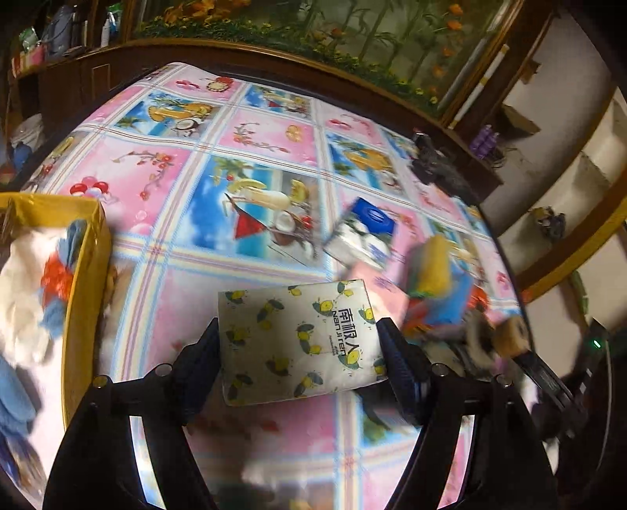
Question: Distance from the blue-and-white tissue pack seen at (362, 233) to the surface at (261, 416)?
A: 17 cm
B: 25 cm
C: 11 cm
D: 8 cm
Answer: A

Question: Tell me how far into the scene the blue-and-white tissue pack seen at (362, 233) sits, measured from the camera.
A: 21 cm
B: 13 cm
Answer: A

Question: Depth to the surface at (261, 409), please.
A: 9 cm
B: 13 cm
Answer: B

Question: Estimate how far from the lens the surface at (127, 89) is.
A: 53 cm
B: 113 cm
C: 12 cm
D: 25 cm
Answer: D

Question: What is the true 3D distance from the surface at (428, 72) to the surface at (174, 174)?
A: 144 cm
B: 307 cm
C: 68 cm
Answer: A

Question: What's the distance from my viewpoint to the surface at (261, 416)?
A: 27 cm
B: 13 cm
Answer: B

